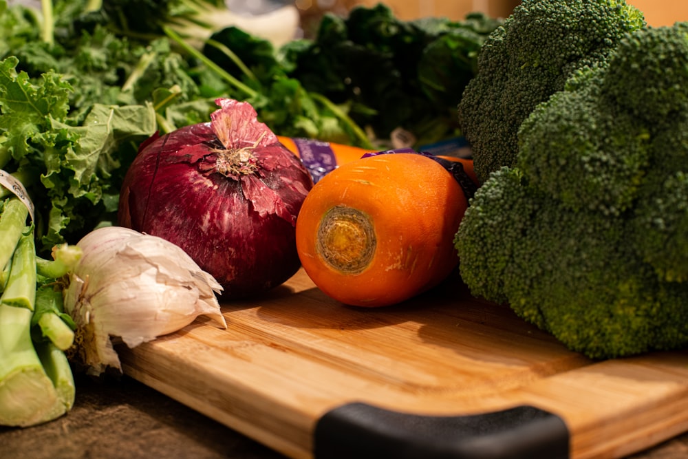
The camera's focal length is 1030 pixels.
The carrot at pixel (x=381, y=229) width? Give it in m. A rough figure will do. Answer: 0.06
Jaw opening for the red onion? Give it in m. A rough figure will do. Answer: 0.08
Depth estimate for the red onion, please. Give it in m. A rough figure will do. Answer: 0.43
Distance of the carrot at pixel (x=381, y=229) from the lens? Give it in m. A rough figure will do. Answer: 0.41
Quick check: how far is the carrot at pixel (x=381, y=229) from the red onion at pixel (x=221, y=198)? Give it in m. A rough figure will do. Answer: 0.07
